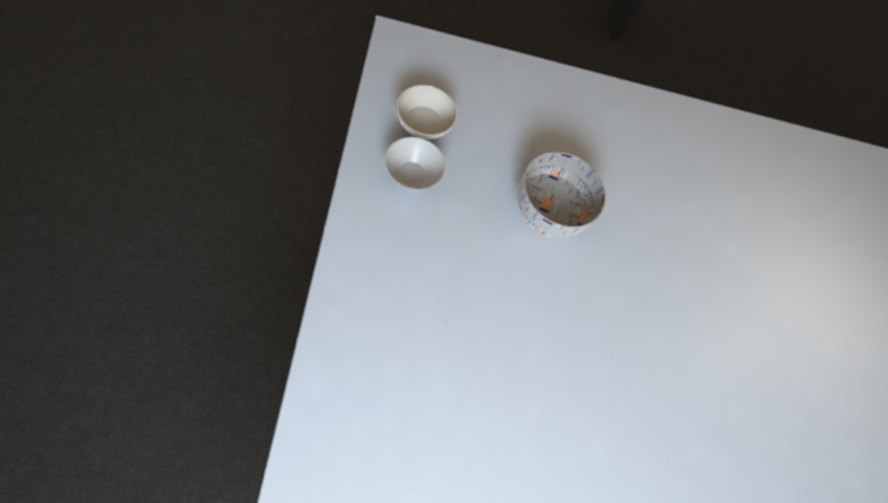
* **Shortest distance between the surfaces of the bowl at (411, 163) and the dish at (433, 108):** 9 millimetres
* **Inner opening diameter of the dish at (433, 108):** 111 millimetres
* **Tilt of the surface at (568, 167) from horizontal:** 83°
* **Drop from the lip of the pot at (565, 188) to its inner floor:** 62 millimetres
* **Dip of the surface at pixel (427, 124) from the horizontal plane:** 0°
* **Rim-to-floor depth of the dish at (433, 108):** 37 millimetres
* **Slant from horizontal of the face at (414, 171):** 0°
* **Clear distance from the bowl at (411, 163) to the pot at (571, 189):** 140 millimetres
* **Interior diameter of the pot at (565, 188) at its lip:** 153 millimetres
